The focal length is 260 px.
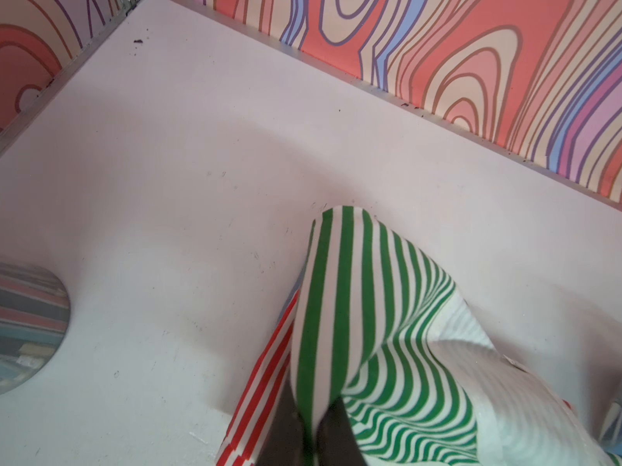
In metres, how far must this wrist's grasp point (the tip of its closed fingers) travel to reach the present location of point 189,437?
0.153

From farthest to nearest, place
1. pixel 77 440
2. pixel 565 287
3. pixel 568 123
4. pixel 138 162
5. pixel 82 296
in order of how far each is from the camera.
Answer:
pixel 568 123 → pixel 565 287 → pixel 138 162 → pixel 82 296 → pixel 77 440

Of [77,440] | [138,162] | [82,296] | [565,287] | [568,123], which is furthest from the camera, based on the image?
[568,123]

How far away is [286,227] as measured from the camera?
0.256 meters

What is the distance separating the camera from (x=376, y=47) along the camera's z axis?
1.100ft

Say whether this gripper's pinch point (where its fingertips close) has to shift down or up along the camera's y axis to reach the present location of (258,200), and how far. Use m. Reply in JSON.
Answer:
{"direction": "up", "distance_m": 0.080}

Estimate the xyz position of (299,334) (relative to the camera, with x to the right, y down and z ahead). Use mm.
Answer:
(-4, 28, 78)

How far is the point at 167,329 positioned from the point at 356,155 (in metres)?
0.251

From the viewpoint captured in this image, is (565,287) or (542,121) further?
(542,121)

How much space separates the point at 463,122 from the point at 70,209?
47.9cm

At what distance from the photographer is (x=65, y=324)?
0.186 metres

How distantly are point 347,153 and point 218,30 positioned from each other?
21.6 centimetres

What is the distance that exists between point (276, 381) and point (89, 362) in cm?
13.6

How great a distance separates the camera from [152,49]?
28.4 centimetres

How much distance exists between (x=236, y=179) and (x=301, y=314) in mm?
205

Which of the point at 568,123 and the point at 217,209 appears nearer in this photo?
the point at 217,209

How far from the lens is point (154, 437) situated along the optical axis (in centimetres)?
18.2

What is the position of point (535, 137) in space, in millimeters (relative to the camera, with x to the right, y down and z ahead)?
(321, -128, 379)

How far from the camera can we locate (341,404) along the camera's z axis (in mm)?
71

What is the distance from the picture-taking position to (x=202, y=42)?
0.305m

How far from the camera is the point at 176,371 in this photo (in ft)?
0.646

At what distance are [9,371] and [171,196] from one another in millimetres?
149

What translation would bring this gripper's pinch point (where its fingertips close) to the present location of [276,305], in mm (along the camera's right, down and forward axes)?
(-28, 11, 134)

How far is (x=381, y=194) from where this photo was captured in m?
0.298

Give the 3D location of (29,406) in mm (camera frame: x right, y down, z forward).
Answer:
(-188, 109, 171)

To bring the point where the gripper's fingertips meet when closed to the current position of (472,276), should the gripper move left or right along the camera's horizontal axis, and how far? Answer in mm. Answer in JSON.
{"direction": "right", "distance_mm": 180}
